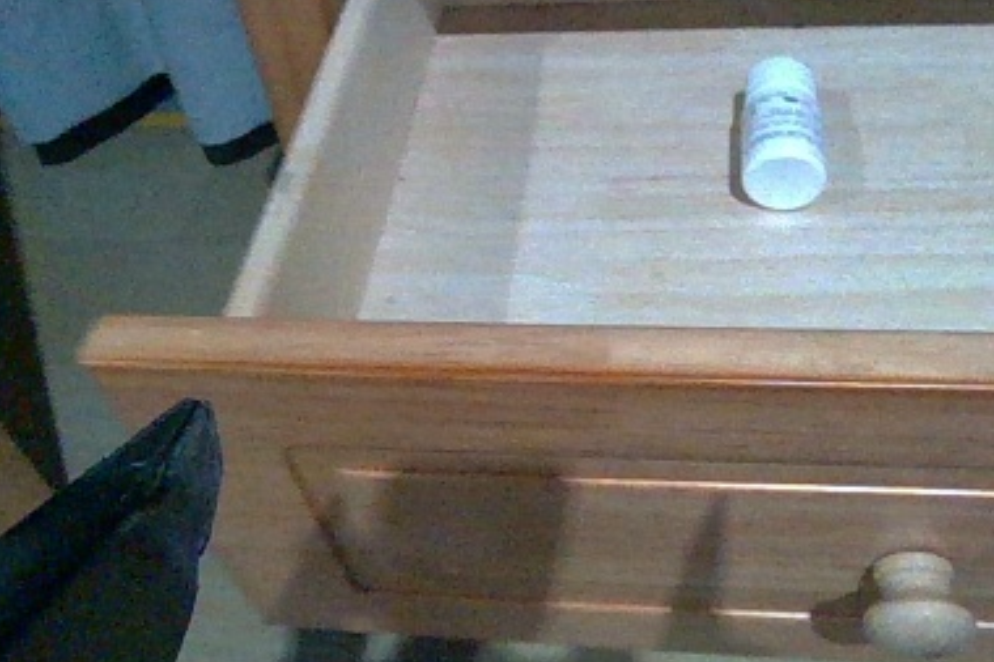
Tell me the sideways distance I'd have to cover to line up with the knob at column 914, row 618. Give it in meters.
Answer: right: 0.078 m
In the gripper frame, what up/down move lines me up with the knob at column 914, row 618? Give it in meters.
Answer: down: 0.129 m
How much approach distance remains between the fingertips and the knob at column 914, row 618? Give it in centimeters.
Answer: 8.5 cm
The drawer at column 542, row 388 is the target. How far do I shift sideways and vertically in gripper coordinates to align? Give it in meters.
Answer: left: 0.008 m and down: 0.066 m
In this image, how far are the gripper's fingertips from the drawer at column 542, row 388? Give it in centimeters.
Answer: 11.3 cm
